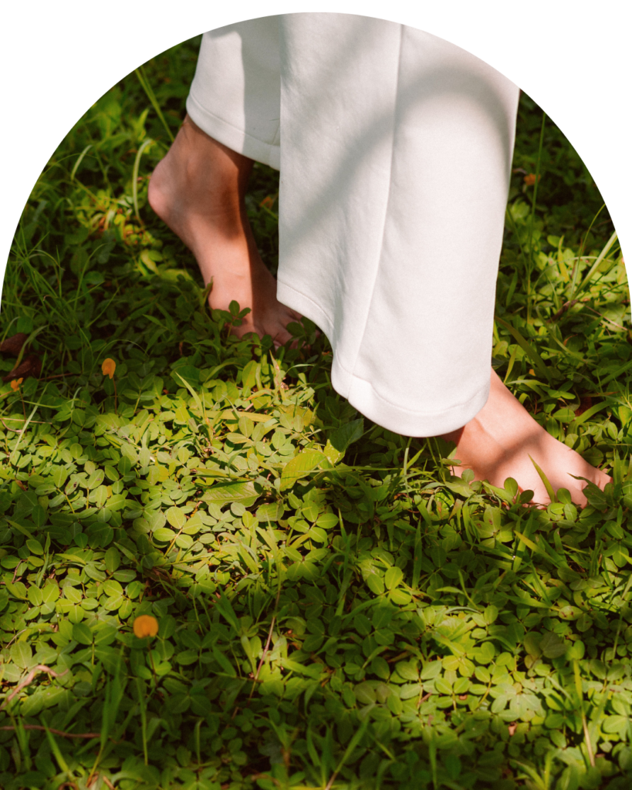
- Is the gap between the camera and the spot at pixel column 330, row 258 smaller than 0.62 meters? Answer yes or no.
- No.
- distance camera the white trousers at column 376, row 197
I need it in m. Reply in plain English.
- That's 1.09 meters.
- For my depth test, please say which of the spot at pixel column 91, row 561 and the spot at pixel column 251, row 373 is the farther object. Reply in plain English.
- That's the spot at pixel column 251, row 373.
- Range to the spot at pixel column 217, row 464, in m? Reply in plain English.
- I'd say 1.34 meters.
